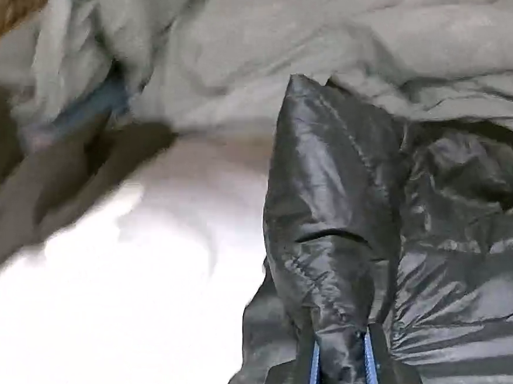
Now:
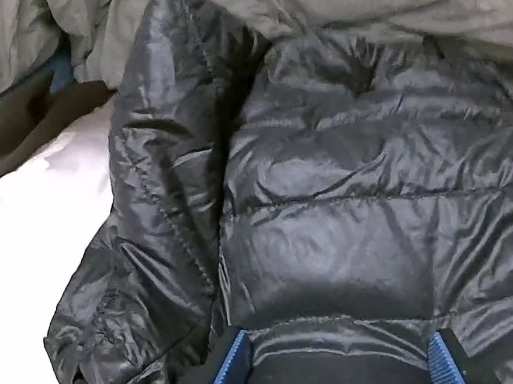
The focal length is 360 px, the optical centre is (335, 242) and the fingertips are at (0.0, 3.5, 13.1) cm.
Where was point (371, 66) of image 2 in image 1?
out of view
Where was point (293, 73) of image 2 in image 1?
[454, 184]
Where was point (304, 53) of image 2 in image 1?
[467, 166]
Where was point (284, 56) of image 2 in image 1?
[443, 162]
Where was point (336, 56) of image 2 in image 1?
[498, 174]
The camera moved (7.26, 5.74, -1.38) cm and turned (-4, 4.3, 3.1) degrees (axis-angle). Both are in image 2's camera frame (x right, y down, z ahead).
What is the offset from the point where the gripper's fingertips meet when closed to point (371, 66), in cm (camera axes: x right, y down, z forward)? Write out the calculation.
Same point in image 1: out of view, so can't triangulate
Depth ≈ 18.9 cm
Right of the camera ≈ 2.1 cm
Down from the camera ≈ -10.1 cm
From the fingertips = (right, down, depth) − fingertips = (2.1, -10.1, 18.9) − (0.0, 3.5, 13.1) = (2.1, -13.6, 5.8) cm
Between the fingers? no
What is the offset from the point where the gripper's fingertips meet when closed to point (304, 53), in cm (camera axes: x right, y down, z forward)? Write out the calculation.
Same point in image 1: (467, 166)
Lens distortion: too large to triangulate
Depth ≈ 18.7 cm
Right of the camera ≈ -1.8 cm
Down from the camera ≈ -10.9 cm
From the fingertips = (right, down, depth) − fingertips = (-1.8, -10.9, 18.7) − (0.0, 3.5, 13.1) = (-1.8, -14.4, 5.6) cm
Between the fingers? no
